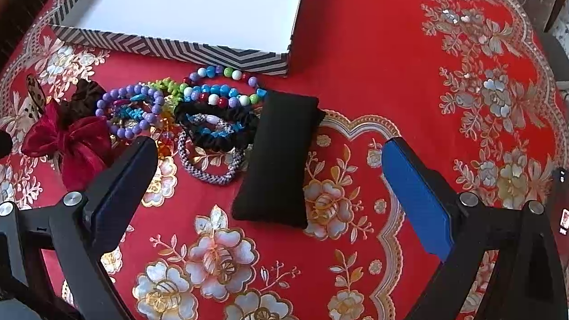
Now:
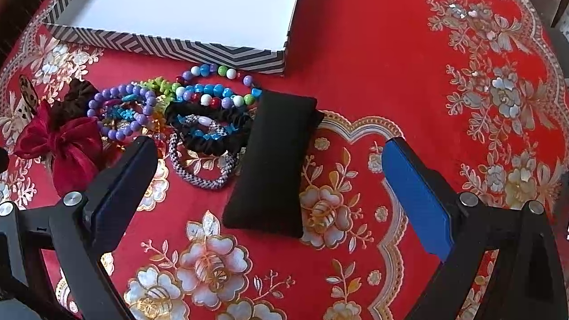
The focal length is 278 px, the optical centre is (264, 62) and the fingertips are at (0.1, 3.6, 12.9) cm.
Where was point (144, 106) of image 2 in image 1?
[152, 106]
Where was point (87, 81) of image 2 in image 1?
[94, 81]
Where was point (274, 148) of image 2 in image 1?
[279, 144]
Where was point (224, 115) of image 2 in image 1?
[231, 114]
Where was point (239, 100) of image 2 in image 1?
[245, 100]
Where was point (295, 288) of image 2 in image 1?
[301, 278]
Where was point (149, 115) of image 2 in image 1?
[158, 114]
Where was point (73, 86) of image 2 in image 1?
[80, 86]
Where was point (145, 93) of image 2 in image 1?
[154, 93]
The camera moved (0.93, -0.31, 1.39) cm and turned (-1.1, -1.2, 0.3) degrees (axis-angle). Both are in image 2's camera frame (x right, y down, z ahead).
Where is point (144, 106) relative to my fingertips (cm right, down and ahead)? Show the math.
In image 1: (152, 106)
Lens distortion: too large to triangulate
Depth ≈ 24.3 cm
Right of the camera ≈ -11.4 cm
Down from the camera ≈ 4.2 cm
Offset = (right, down, depth) - fingertips = (-11.4, 4.2, 24.3) - (0.1, 3.6, 12.9) = (-11.5, 0.6, 11.4) cm
Would closing now pinch that exact spot? no
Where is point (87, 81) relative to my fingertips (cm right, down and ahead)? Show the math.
In image 1: (94, 81)
Lens distortion: too large to triangulate
Depth ≈ 25.2 cm
Right of the camera ≈ -18.9 cm
Down from the camera ≈ 2.0 cm
Offset = (right, down, depth) - fingertips = (-18.9, 2.0, 25.2) - (0.1, 3.6, 12.9) = (-19.0, -1.6, 12.3) cm
Would closing now pinch that exact spot? no
